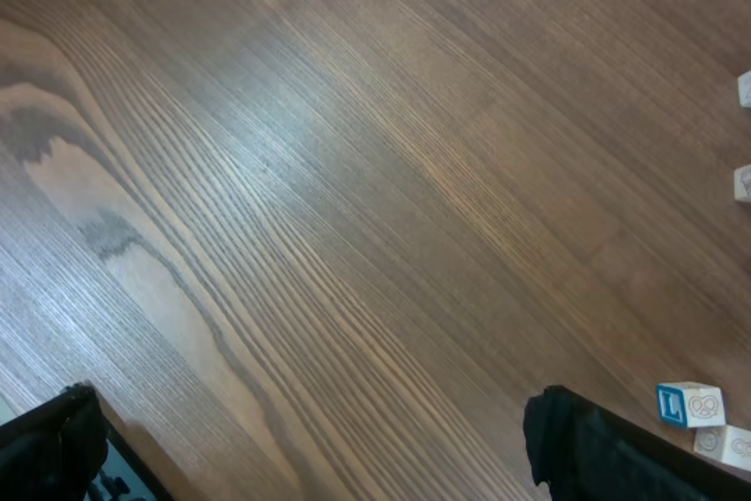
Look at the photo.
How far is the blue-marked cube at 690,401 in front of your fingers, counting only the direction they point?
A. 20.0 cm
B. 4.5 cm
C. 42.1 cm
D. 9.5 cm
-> A
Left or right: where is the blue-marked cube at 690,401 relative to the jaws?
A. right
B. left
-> A
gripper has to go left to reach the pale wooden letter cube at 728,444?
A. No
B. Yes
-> A
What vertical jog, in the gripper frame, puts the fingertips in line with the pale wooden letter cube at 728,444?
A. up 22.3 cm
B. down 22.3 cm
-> B
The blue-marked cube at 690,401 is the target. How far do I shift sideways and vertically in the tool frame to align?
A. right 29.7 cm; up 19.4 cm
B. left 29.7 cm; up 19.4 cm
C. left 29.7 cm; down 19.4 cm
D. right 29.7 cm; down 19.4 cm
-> D
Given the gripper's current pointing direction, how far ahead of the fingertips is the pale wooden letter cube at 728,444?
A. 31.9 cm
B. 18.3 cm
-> B
